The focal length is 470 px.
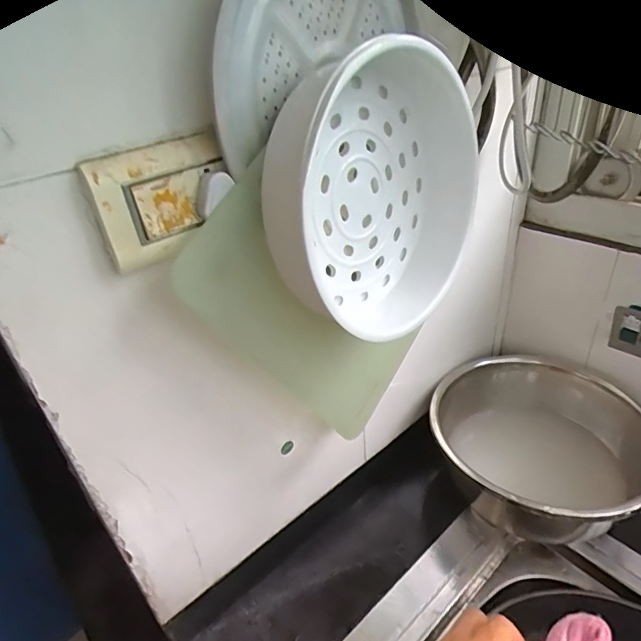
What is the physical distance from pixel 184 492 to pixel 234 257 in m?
0.256

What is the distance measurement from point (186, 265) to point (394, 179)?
0.207 meters

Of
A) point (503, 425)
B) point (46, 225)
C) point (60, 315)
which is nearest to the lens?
point (46, 225)

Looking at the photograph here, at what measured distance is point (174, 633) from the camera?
0.501m

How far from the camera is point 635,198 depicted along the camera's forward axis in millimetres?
586

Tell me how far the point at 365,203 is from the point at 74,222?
0.221 metres

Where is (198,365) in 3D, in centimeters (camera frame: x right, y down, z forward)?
(-10.6, 3.9, 41.4)

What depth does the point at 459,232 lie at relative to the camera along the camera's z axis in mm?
438

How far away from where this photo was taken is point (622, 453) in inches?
22.67

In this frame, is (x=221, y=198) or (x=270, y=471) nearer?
(x=221, y=198)

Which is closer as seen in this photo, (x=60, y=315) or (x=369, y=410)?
(x=60, y=315)

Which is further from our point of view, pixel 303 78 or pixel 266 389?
pixel 266 389

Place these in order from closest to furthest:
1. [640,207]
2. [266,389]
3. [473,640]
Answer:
[473,640], [266,389], [640,207]

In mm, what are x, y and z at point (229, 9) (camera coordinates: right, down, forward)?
(-53, -182, 277)

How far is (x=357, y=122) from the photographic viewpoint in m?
0.372

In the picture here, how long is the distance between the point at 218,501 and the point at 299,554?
6.43 inches

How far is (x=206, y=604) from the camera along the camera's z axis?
519 mm

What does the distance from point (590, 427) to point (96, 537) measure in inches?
42.88

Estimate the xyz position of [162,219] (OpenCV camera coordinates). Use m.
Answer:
(-0.104, -0.067, 0.311)

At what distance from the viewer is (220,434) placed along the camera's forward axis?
1.533 feet

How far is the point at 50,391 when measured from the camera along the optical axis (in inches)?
12.78

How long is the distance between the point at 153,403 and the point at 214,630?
31.1cm

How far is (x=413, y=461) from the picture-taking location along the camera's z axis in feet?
2.241
